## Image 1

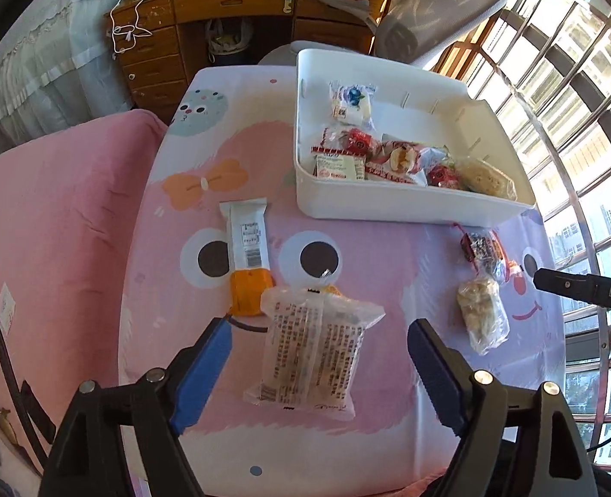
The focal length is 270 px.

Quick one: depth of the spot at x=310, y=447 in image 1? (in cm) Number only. 21.3
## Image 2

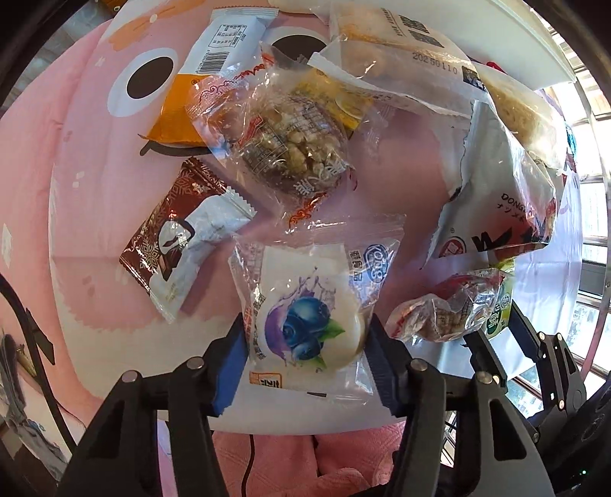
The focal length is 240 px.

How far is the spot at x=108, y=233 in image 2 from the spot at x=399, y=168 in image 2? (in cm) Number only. 16.4
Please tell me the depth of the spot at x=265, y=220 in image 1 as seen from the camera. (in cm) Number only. 29.5
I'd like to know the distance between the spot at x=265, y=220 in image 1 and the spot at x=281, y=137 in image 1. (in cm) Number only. 13.1
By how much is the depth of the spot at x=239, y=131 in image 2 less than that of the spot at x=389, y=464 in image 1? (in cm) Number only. 10.8
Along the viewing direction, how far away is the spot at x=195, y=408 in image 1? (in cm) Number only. 7.1
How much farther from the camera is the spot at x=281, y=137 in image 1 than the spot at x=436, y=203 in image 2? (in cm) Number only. 23.3
